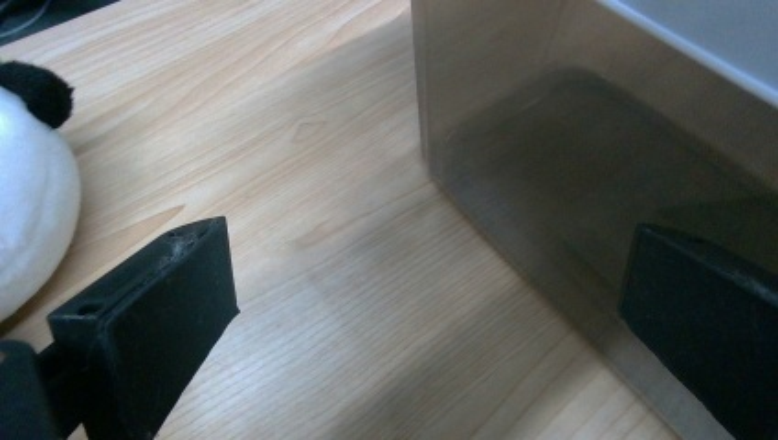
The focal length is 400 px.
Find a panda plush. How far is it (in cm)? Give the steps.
Pixel: (39, 169)
Opposite edges: (40, 68), (40, 288)
Size in the image = 288 - 68 = 220 px
Actual size ≈ 8.8 cm
Distance = focal length × actual size / size in the image = 400 × 8.8 / 220 = 16.0 cm
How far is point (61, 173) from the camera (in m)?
0.157
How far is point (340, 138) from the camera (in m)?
0.209
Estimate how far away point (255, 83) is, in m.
0.232
